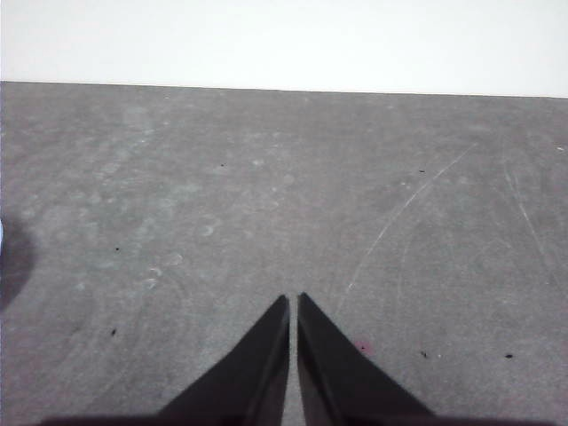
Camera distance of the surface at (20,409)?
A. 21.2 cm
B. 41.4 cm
A
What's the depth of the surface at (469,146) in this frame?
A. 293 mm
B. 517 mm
B
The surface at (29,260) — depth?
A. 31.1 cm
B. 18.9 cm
A
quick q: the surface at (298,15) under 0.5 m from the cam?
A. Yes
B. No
B
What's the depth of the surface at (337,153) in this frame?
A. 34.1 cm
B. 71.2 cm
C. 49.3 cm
C
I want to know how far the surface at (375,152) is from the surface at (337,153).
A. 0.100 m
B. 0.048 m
B
